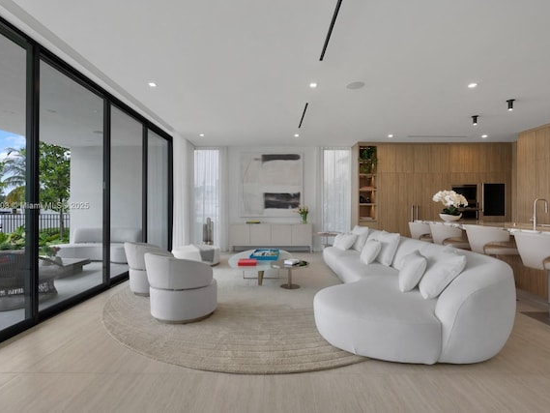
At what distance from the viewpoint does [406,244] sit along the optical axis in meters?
3.71

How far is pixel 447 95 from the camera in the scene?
4055 mm

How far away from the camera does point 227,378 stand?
1.94m

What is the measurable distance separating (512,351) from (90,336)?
3.70m

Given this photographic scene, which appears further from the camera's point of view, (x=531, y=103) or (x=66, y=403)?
(x=531, y=103)

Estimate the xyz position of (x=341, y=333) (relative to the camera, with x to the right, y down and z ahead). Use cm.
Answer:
(53, 100, 219)

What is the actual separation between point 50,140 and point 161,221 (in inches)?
126

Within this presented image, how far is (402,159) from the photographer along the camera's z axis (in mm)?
6821

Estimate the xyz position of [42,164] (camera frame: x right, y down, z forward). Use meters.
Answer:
(-2.48, -0.44, 2.95)

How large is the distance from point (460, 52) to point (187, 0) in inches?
108

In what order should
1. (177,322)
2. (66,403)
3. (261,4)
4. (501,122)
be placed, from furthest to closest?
(501,122) > (177,322) > (261,4) > (66,403)

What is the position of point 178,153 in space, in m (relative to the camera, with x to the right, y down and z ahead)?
(-2.26, -1.24, 6.49)

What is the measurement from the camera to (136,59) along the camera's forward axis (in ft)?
10.2

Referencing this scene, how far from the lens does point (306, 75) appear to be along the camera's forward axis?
3.46 metres

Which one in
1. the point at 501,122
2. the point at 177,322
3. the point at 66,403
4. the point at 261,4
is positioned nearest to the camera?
the point at 66,403

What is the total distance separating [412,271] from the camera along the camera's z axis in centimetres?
262

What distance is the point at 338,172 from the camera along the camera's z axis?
24.7 feet

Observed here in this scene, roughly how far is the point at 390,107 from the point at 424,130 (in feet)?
5.83

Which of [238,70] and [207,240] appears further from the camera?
[207,240]

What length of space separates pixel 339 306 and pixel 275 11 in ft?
8.17

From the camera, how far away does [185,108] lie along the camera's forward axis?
467 centimetres

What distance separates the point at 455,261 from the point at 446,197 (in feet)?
9.68

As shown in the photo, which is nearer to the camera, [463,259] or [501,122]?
[463,259]
